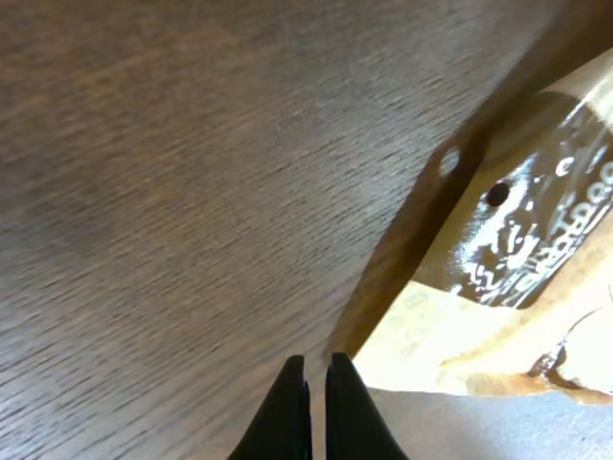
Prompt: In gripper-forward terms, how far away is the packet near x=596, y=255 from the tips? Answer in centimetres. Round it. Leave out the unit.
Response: 8

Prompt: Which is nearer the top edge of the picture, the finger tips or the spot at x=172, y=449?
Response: the finger tips

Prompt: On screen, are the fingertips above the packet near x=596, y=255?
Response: no

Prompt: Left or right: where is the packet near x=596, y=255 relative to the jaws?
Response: right

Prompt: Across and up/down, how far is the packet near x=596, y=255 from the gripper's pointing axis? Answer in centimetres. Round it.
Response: right by 11, down by 2

